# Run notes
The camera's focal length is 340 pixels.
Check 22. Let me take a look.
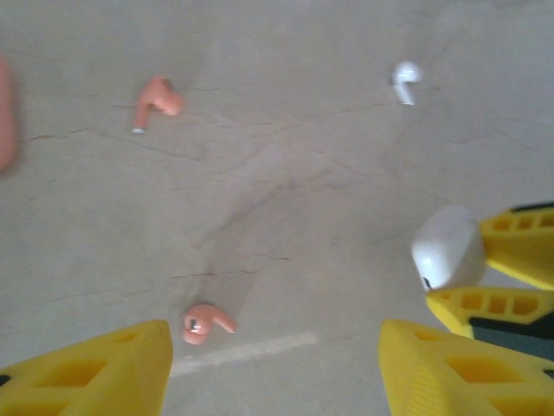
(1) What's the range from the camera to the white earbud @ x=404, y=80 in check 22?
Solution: 258 millimeters
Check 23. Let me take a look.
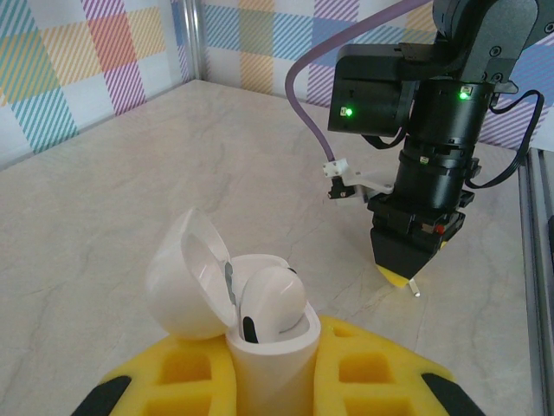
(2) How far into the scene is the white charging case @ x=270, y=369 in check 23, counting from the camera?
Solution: 65 millimeters
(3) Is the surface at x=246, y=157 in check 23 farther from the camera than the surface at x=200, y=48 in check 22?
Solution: Yes
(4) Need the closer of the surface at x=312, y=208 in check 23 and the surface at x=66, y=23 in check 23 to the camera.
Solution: The surface at x=312, y=208 in check 23
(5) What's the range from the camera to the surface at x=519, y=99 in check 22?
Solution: 329 millimeters
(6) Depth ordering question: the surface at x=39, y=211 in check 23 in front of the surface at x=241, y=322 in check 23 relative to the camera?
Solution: No
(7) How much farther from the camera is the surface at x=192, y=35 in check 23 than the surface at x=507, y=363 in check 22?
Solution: 722 millimeters
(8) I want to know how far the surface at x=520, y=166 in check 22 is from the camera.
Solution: 326 millimeters
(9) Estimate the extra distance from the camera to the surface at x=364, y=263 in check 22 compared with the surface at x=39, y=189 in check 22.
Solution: 80 millimeters
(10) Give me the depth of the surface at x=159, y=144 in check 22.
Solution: 191 millimeters
